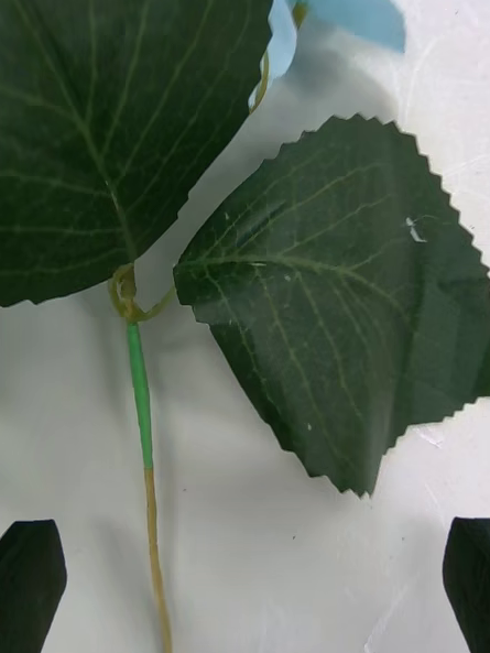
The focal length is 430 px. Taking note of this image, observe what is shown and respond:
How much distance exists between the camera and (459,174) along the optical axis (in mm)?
122

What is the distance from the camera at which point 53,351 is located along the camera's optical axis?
138 mm

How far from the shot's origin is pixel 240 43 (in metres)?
0.078

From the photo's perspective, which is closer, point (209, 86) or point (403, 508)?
point (209, 86)

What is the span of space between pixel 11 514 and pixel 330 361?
12.8cm

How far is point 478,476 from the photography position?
0.134 metres

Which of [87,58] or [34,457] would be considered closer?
[87,58]

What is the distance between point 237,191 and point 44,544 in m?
0.087

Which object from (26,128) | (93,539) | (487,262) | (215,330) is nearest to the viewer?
(26,128)

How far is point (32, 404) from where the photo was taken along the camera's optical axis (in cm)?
14.1

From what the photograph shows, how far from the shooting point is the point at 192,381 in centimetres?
13.6

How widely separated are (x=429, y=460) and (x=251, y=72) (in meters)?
0.119

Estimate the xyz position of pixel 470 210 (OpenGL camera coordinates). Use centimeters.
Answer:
(6.5, 3.3, -12.3)

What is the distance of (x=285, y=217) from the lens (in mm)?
92

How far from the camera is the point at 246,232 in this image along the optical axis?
0.092 meters

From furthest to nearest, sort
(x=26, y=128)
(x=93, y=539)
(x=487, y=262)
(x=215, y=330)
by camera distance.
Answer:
(x=93, y=539) → (x=487, y=262) → (x=215, y=330) → (x=26, y=128)

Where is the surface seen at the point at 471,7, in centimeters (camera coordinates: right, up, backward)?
(6.2, 8.7, -11.6)

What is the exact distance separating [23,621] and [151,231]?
0.082 metres

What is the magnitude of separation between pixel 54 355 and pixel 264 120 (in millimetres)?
97

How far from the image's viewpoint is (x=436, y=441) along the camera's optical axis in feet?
0.437

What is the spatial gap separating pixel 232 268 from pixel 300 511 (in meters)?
0.089

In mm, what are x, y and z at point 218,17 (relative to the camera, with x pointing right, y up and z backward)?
(-4, 52, -72)

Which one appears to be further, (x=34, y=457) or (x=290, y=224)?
(x=34, y=457)
